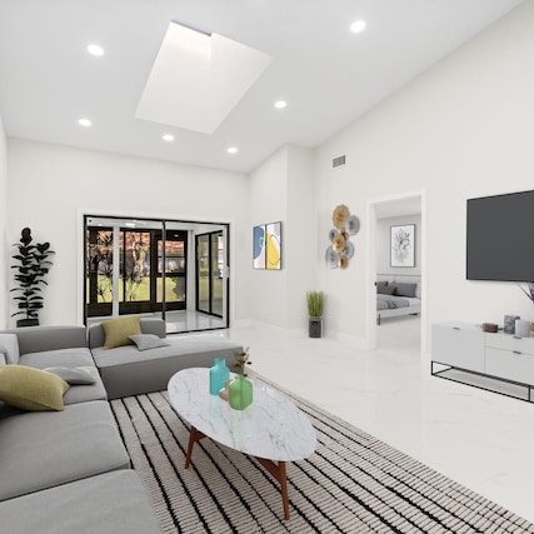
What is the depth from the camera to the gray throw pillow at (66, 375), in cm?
238.1
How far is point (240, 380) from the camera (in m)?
2.037
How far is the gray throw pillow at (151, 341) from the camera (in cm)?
352.1
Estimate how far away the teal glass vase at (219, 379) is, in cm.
224.6
